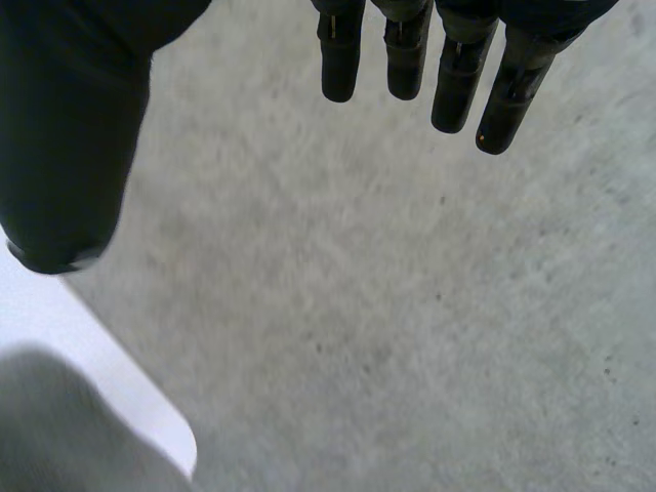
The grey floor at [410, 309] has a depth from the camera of 0.558 m.
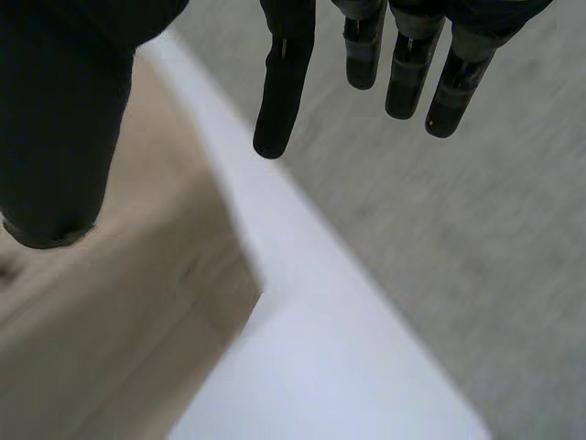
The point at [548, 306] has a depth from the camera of 0.543 m.
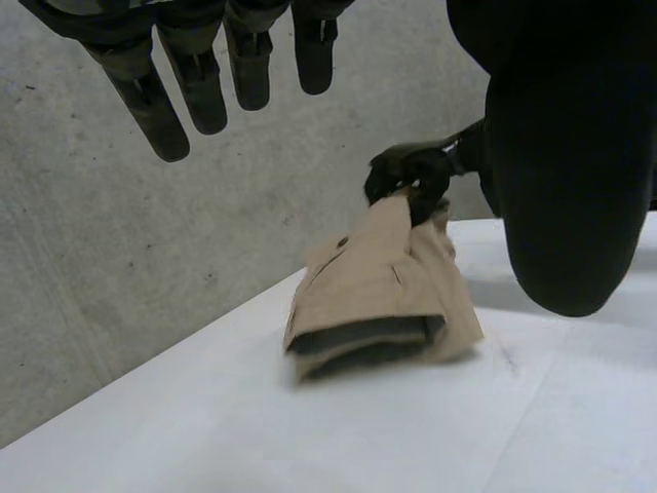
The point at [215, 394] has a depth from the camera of 0.483 m.
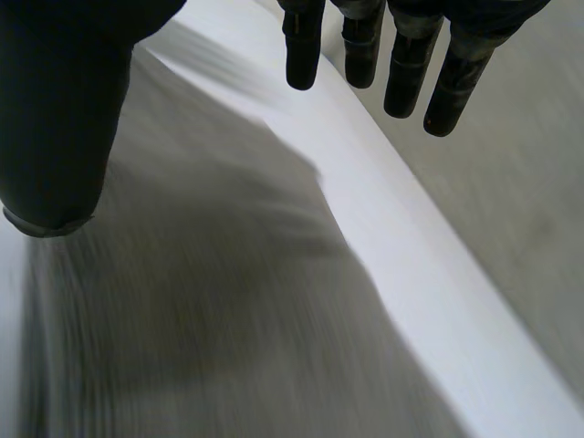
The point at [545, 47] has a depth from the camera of 0.551 m.
